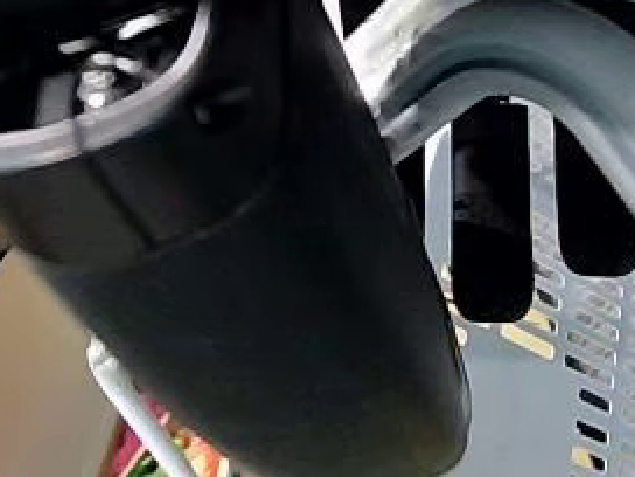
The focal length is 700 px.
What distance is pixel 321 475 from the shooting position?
8.7cm

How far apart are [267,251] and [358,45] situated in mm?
35

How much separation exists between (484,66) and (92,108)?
45mm

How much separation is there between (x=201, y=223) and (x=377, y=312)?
0.022 m

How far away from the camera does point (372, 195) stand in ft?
0.216

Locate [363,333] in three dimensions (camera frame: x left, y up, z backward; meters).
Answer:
(-0.005, -0.009, -0.071)

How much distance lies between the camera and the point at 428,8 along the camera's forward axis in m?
0.078

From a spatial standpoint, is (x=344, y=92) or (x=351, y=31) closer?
(x=344, y=92)

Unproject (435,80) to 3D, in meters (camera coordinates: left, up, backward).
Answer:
(-0.014, 0.019, -0.081)

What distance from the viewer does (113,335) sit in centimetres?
6.9

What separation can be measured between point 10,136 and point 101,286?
14 millimetres

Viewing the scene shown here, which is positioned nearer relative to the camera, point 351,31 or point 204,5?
point 204,5

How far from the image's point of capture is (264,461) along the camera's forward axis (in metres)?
0.085

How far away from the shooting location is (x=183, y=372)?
0.235 ft

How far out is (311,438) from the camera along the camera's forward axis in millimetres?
81

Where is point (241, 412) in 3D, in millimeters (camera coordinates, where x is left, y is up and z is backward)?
(7, -18, -77)

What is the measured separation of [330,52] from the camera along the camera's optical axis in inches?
2.41

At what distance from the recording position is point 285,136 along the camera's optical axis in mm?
56

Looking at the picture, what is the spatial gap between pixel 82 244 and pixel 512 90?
5.0 cm

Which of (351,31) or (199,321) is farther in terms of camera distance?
(351,31)
